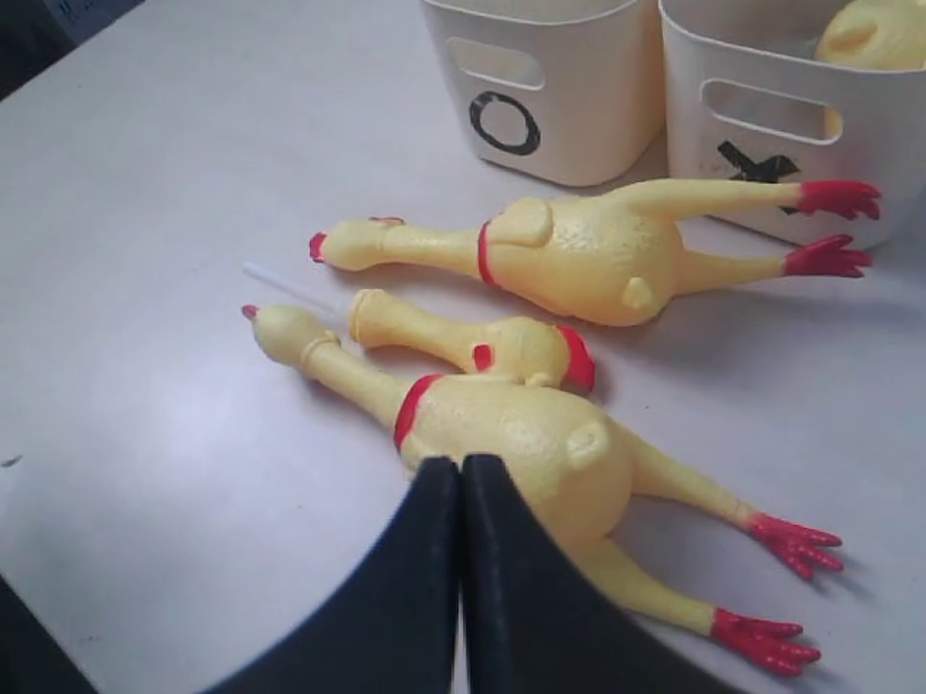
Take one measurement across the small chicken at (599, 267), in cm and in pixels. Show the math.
Physical size ≈ 7.7 cm
Endpoints: (590, 197), (608, 325)
Size in pixels = √((608 - 590)² + (325 - 197)²) = 129 px
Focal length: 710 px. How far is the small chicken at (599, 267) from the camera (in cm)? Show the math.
Depth = focal length × physical size / size in pixels = 710 × 7.7 / 129 = 42.4 cm
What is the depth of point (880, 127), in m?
0.371
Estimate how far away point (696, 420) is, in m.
0.413
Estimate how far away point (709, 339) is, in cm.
44.5
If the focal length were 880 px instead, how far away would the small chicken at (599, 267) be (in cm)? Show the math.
Depth = focal length × physical size / size in pixels = 880 × 7.7 / 129 = 52.5 cm
